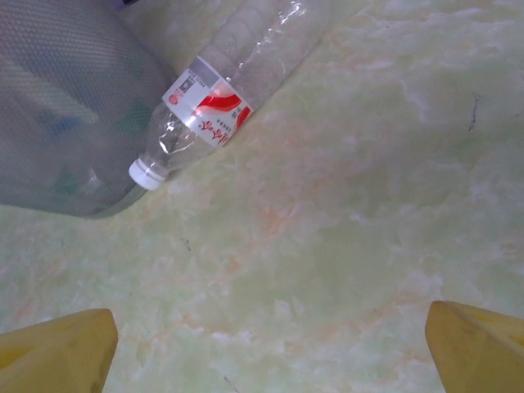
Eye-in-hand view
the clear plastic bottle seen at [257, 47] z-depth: 26.8 cm
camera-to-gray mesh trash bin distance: 25.6 cm
